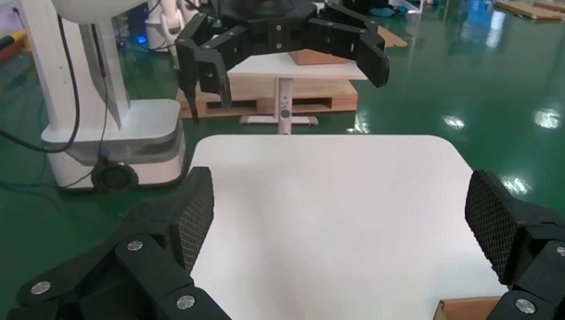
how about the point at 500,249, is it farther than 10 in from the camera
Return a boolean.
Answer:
false
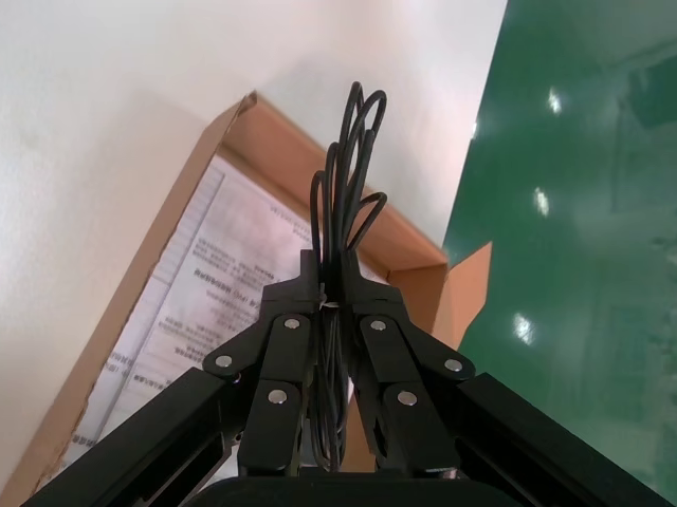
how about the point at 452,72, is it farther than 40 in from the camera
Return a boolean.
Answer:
false
